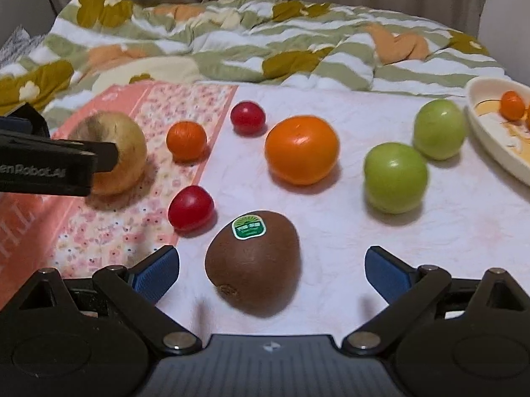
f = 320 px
<question>How wide does the hand have to open to take the kiwi located at x=254, y=262? Report lengths in m. Format: JSON</question>
<answer>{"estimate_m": 0.057}</answer>
